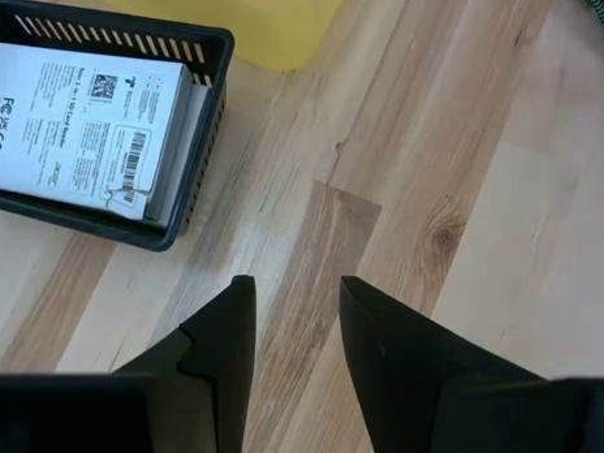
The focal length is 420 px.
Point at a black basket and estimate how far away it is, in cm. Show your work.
Pixel: (5, 18)
Opposite edges: (40, 218), (97, 10)
Span in pixels = sqrt((97 - 40)**2 + (218 - 10)**2) = 216 px
True span ~ 11.4 cm
Depth = focal length * true span / span in pixels = 420 * 11.4 / 216 = 22.2 cm
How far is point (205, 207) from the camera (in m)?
0.246
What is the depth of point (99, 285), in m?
0.244
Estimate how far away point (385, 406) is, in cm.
7.6
